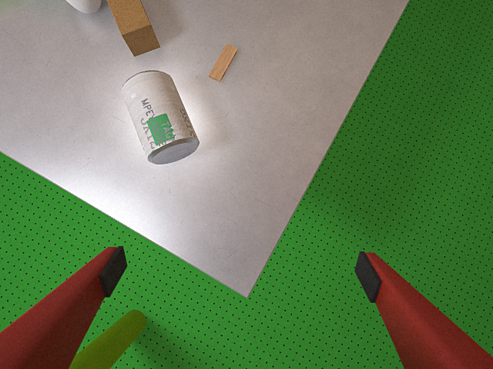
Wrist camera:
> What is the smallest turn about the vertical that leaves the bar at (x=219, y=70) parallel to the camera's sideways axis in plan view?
Roughly 64 deg.
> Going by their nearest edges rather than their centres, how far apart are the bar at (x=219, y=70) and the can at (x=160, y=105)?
Roughly 6.0 centimeters.
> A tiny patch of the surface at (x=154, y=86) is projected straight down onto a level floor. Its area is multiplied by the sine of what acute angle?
Roughly 71 deg.
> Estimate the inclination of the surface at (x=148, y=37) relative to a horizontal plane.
Roughly 90 deg.
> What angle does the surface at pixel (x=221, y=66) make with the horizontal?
Roughly 1 deg.
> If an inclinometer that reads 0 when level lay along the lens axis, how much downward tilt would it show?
Roughly 81 deg.
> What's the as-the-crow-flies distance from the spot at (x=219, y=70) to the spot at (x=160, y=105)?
Roughly 13.4 centimeters.
